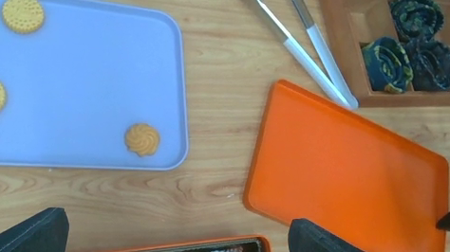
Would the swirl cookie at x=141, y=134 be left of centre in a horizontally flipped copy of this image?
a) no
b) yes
a) no
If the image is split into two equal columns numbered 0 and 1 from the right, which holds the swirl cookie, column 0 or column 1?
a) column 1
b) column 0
a) column 1
